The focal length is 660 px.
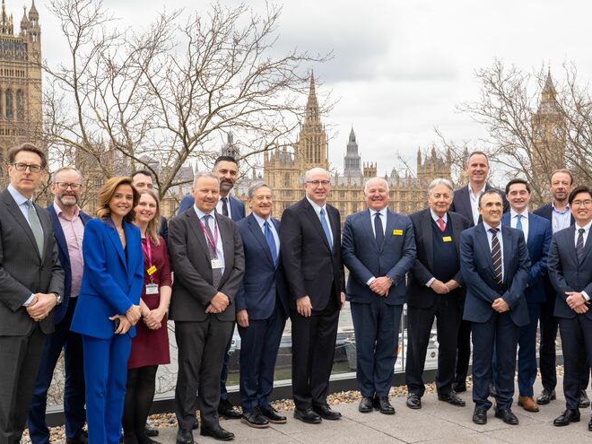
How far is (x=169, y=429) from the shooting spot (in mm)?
5098

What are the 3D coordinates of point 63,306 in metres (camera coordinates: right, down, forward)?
(-1.54, 0.56, 4.45)

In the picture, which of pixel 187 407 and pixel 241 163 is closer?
pixel 187 407

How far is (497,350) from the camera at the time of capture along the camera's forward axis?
17.9ft

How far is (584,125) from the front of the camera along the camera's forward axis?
47.0 feet

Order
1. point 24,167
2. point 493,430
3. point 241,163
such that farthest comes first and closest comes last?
point 241,163 → point 493,430 → point 24,167

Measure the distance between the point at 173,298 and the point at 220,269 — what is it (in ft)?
1.28

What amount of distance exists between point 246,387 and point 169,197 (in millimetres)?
7828

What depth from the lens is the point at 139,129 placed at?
11131 mm

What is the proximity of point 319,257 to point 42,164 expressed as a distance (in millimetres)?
2197

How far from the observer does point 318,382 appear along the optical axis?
17.9ft

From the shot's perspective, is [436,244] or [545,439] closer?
[545,439]

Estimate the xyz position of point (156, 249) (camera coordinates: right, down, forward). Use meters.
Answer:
(-0.96, 0.19, 4.59)

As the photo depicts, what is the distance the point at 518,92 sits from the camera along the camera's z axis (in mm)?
15385

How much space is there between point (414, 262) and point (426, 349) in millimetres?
814

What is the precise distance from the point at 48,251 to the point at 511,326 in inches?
141

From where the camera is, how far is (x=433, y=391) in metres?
6.26

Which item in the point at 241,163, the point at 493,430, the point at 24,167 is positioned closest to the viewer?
the point at 24,167

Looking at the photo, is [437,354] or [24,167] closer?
[24,167]

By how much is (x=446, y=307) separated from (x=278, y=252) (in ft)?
5.21

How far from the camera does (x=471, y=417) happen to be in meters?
5.38

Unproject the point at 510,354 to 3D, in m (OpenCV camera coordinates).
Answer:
(1.77, 1.09, 5.37)

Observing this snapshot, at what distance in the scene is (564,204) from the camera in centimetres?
592
